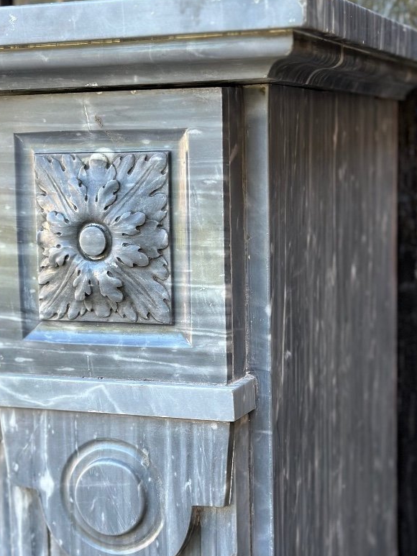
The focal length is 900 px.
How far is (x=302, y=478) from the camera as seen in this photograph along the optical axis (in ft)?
1.95

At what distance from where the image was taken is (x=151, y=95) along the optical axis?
0.51 meters

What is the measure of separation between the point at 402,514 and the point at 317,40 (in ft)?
1.71

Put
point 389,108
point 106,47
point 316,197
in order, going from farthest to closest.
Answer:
point 389,108 > point 316,197 > point 106,47

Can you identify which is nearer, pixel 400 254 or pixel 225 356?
pixel 225 356

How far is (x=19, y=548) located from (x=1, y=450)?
0.28ft

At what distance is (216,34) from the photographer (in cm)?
46

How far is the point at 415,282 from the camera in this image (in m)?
0.83

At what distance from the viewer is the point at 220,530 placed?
1.73ft

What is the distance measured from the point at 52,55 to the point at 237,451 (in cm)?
25

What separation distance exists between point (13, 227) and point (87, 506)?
175mm

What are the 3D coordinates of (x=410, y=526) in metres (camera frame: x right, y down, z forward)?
(0.19, 0.24, 0.85)

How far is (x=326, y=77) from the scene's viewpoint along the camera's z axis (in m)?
0.58

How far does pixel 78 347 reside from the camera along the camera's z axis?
535 mm

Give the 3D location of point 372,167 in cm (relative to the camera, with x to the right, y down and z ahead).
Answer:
(13, -9, 74)

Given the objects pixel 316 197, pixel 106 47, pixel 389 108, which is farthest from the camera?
pixel 389 108

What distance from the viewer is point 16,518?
580 mm

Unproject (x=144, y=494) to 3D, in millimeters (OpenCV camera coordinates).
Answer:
(-38, 129, 527)

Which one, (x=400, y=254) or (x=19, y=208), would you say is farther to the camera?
(x=400, y=254)

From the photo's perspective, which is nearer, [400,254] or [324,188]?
[324,188]

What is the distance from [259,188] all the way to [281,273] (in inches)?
2.2

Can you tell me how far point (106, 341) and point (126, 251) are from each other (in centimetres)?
6

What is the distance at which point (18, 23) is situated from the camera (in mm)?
482
